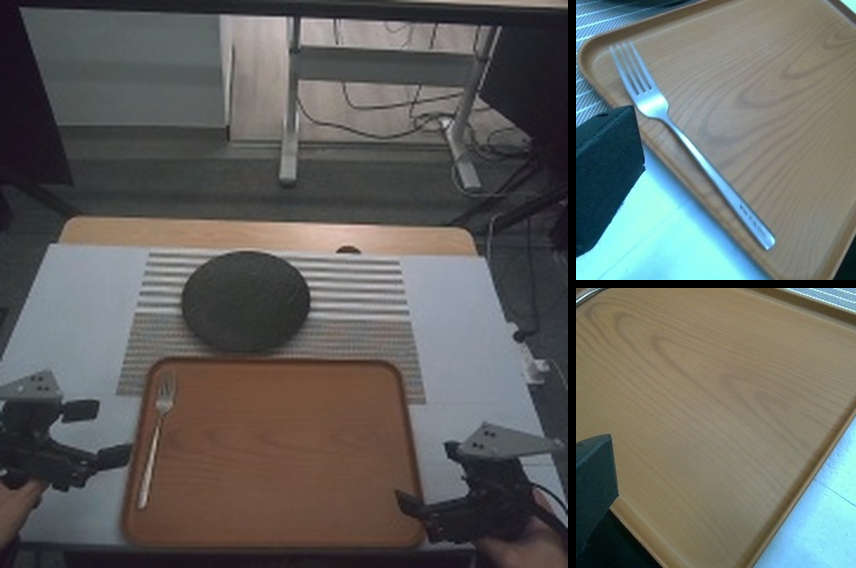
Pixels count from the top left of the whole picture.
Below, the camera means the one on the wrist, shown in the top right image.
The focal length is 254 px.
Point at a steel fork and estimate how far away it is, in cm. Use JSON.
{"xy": [692, 149], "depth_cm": 19.8}
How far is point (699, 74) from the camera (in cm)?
23.9
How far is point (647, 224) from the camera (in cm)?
16.8
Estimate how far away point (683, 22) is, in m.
0.26
